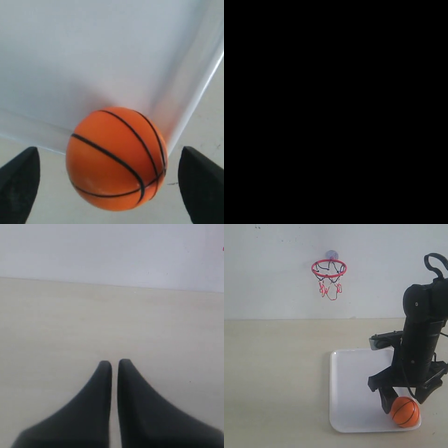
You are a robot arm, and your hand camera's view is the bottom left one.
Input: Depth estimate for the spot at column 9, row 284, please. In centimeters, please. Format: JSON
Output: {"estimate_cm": 65.6}
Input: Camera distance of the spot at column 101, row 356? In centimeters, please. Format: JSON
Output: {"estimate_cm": 41.7}
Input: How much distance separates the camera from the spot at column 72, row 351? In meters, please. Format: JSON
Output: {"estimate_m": 0.428}
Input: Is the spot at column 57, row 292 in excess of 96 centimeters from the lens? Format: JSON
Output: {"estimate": false}
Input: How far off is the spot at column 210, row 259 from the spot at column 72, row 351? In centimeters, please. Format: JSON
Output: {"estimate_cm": 46.3}
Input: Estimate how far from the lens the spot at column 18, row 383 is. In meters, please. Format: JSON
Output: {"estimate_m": 0.362}
